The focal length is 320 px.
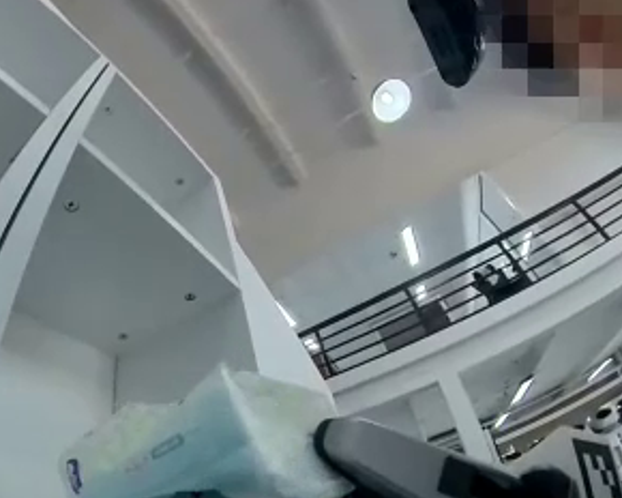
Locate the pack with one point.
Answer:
[198,441]

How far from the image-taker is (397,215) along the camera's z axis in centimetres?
559.4

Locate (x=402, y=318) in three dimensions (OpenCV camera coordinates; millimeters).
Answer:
(1094, 781, 3951)

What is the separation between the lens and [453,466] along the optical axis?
0.136 m

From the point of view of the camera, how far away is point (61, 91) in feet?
1.377

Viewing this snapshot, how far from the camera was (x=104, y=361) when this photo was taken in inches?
15.51

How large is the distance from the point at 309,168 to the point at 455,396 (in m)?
3.592

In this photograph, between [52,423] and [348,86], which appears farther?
[348,86]

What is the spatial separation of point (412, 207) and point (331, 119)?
1899 mm

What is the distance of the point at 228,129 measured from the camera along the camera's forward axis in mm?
4356

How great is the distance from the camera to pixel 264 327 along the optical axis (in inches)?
51.52

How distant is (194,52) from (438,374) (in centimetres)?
449.0

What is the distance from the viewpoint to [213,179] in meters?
0.623

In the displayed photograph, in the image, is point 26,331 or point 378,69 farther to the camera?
point 378,69

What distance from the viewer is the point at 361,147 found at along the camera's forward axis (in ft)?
16.878

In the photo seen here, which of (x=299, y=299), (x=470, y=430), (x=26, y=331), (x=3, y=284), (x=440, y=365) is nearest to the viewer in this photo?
(x=3, y=284)

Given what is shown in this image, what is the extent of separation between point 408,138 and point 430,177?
0.747 metres

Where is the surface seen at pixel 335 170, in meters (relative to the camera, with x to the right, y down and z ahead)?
(0.367, -1.112, 4.930)
